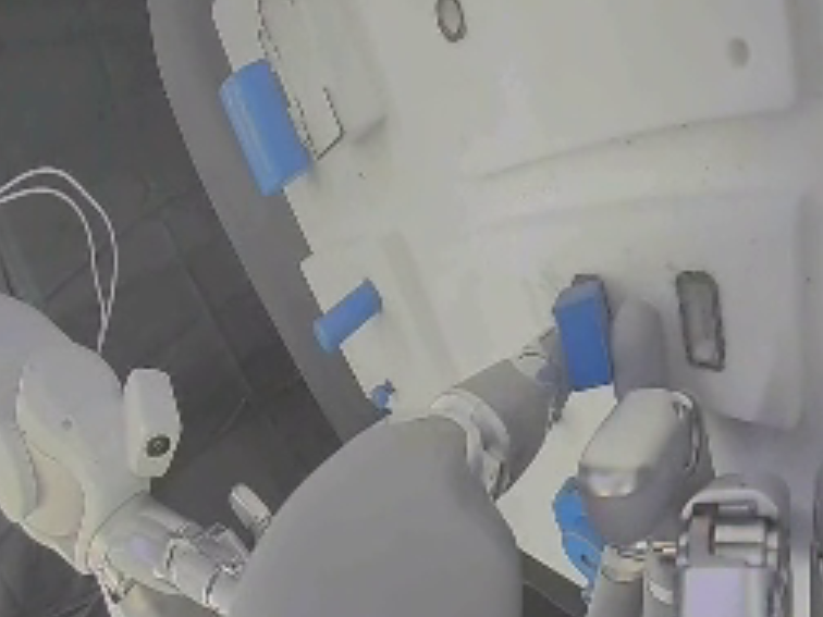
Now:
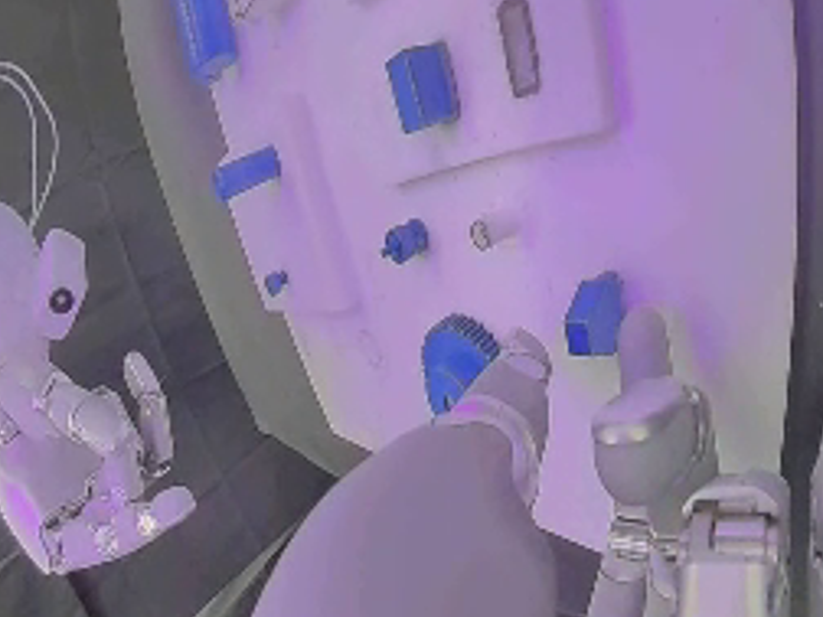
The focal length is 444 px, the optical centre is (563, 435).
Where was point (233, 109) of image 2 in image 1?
[313, 217]
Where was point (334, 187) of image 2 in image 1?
[446, 329]
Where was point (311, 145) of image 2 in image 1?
[417, 287]
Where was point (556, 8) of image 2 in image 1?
[749, 296]
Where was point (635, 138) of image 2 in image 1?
[814, 419]
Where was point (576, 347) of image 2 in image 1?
hidden
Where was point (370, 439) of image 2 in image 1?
hidden
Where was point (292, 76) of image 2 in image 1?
[384, 210]
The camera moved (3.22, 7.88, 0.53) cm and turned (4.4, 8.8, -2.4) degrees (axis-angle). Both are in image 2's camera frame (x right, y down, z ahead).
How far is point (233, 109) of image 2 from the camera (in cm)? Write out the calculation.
Match in image 1: (313, 217)
Lens distortion: too large to triangulate
Estimated depth ≈ 24.1 cm
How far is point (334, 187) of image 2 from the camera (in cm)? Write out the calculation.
Match in image 1: (446, 329)
Lens distortion: too large to triangulate
Estimated depth ≈ 21.3 cm
